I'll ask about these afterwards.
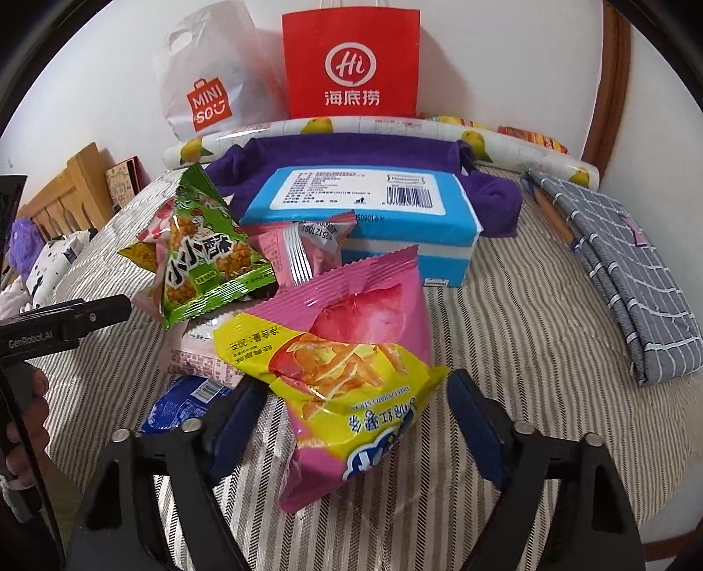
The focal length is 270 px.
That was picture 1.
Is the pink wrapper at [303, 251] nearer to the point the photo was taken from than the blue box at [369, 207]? yes
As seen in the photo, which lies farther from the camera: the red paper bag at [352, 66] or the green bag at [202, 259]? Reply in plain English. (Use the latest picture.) For the red paper bag at [352, 66] versus the green bag at [202, 259], the deeper object is the red paper bag.
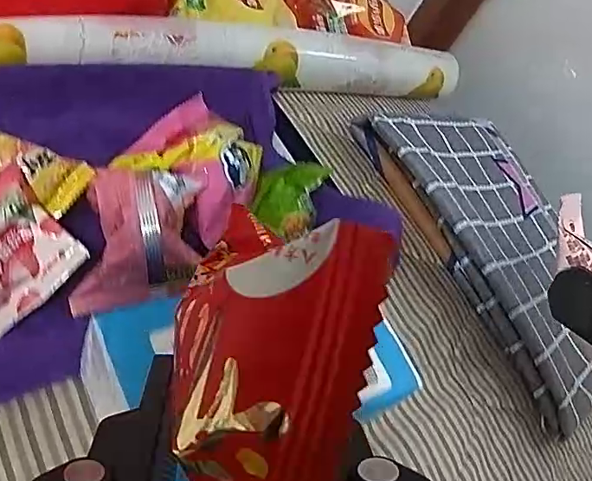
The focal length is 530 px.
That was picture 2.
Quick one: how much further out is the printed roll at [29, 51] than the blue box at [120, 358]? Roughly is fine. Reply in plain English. Relative to the blue box at [120, 358], the printed roll at [29, 51] is further back by 0.11m.
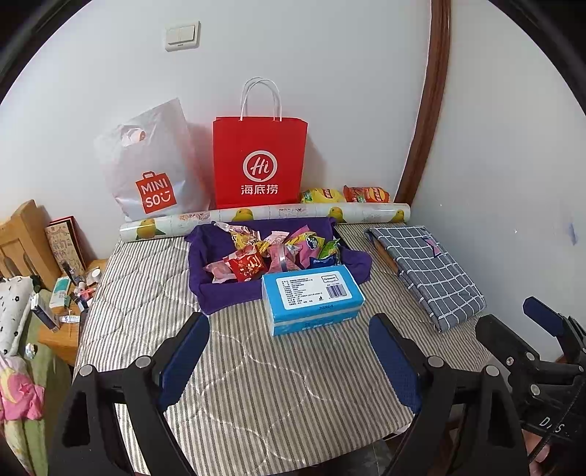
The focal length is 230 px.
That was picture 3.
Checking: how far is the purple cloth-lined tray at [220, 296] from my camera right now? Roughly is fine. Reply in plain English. The range from the camera to the purple cloth-lined tray at [220, 296] is 0.37m.
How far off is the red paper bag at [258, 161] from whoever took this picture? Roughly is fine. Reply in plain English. The red paper bag at [258, 161] is at a depth of 0.51m.
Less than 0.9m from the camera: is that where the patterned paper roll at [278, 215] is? yes
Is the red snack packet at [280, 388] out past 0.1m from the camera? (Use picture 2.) no
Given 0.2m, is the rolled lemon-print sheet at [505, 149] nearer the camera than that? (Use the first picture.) no
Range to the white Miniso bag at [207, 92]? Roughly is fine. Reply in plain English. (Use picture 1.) The estimated depth of the white Miniso bag at [207, 92] from the camera is 0.33m.
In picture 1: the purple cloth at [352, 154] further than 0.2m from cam yes
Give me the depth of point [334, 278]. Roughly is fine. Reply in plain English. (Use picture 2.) The estimated depth of point [334, 278] from the camera is 0.06m.
